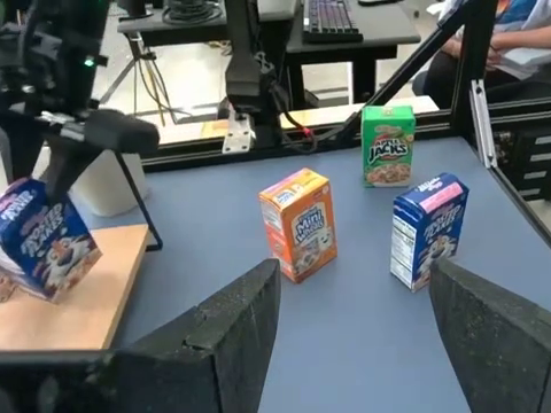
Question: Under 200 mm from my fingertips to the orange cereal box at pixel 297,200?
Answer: No.

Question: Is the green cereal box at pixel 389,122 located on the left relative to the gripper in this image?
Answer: No.

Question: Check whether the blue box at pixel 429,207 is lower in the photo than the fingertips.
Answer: No.

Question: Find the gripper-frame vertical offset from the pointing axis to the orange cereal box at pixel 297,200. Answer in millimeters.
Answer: Down by 70 mm.

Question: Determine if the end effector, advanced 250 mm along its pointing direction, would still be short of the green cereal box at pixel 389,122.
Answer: Yes.

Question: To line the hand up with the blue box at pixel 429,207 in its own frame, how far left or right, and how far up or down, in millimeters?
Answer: Right by 95 mm, down by 67 mm.

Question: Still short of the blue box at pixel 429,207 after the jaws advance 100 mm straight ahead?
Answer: Yes.

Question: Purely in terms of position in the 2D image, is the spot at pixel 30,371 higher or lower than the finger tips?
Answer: Lower.

